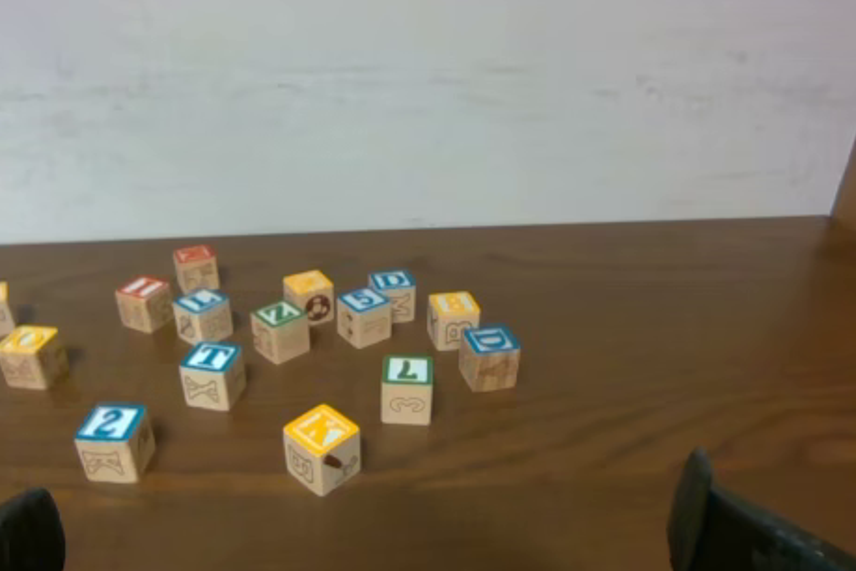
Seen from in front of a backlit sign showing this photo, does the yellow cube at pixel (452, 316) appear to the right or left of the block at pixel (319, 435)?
right
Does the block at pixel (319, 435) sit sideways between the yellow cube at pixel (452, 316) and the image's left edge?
yes
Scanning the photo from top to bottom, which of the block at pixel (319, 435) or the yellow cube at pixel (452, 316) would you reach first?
the yellow cube
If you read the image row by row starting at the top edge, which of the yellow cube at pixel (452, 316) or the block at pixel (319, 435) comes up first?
the yellow cube
